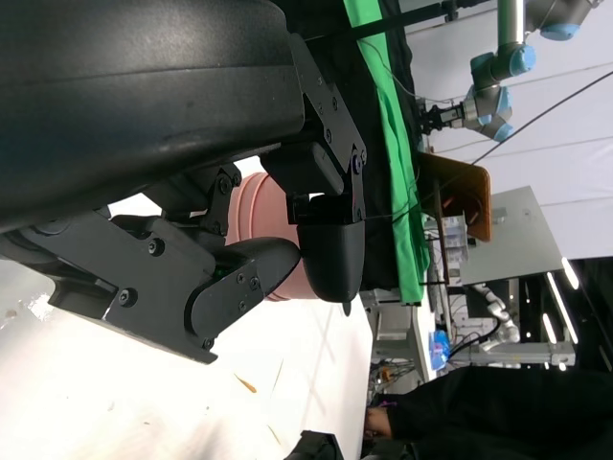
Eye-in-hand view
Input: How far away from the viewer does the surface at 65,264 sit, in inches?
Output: 2.9
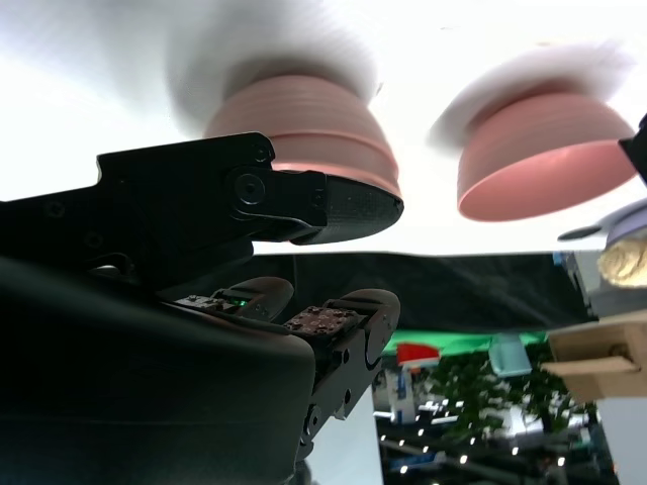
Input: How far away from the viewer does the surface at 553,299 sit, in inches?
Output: 34.8
